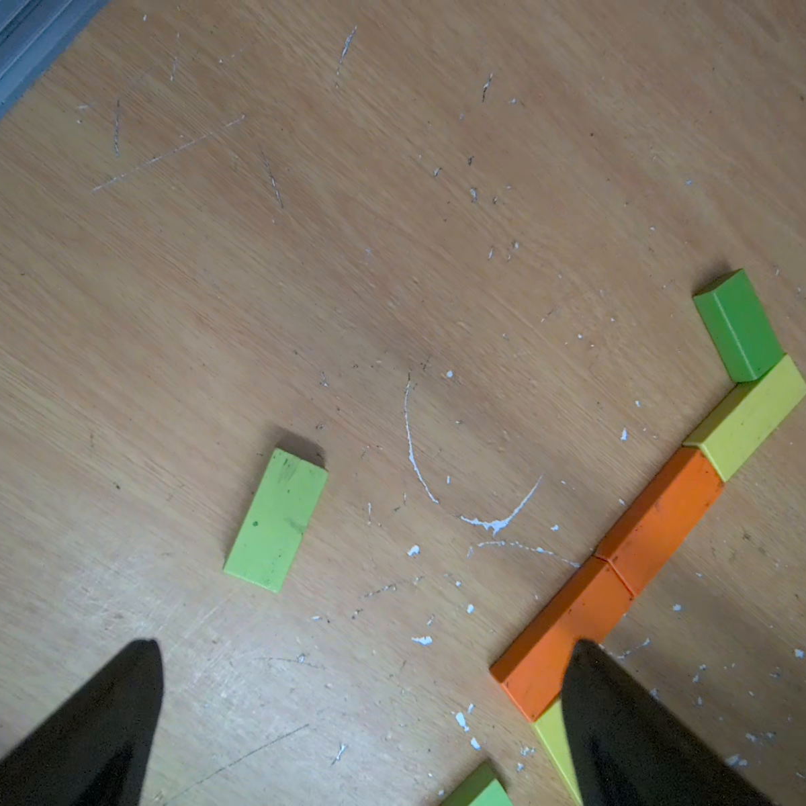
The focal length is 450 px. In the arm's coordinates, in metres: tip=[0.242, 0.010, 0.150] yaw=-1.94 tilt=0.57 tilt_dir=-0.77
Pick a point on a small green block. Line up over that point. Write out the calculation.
Small green block: at (285, 502)
Spot straight below the gripper: (285, 532)
Offset right in the picture ≈ 0.000 m
Offset up in the picture ≈ 0.014 m
Picture right, in the arm's axes = (cos(yaw), sin(yaw)) = (cos(-1.94), sin(-1.94)) = (-0.361, -0.933)
Picture up, in the arm's axes = (-sin(yaw), cos(yaw)) = (0.933, -0.361)
Move = offset right × picture right + offset up × picture up = 0.000 × (-0.361, -0.933) + 0.014 × (0.933, -0.361) = (0.013, -0.005) m
Target = tip + move = (0.242, 0.010) + (0.013, -0.005) = (0.255, 0.005) m
Length of the move = √(0.013² + (-0.005)²) = 0.014 m
Lined up before moving (within 0.02 m)? 0.014 < 0.02, so yes
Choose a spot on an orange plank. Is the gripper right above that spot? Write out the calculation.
Orange plank: at (589, 606)
Spot straight below the gripper: (285, 532)
Offset right in the picture ≈ 0.172 m
Offset up in the picture ≈ -0.047 m
Picture right, in the arm's axes = (cos(yaw), sin(yaw)) = (cos(-1.94), sin(-1.94)) = (-0.361, -0.933)
Picture up, in the arm's axes = (-sin(yaw), cos(yaw)) = (0.933, -0.361)
Move = offset right × picture right + offset up × picture up = 0.172 × (-0.361, -0.933) + (-0.047) × (0.933, -0.361) = (-0.106, -0.144) m
Target = tip + move = (0.242, 0.010) + (-0.106, -0.144) = (0.136, -0.134) m
Length of the move = √((-0.106)² + (-0.144)²) = 0.179 m
Lined up (within 0.02 m)? 0.179 ≥ 0.02, so no
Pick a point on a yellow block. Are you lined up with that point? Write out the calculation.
Yellow block: at (759, 401)
Spot straight below the gripper: (285, 532)
Offset right in the picture ≈ 0.301 m
Offset up in the picture ≈ 0.064 m
Picture right, in the arm's axes = (cos(yaw), sin(yaw)) = (cos(-1.94), sin(-1.94)) = (-0.361, -0.933)
Picture up, in the arm's axes = (-sin(yaw), cos(yaw)) = (0.933, -0.361)
Move = offset right × picture right + offset up × picture up = 0.301 × (-0.361, -0.933) + 0.064 × (0.933, -0.361) = (-0.049, -0.304) m
Target = tip + move = (0.242, 0.010) + (-0.049, -0.304) = (0.193, -0.294) m
Length of the move = √((-0.049)² + (-0.304)²) = 0.308 m
Lined up (within 0.02 m)? 0.308 ≥ 0.02, so no
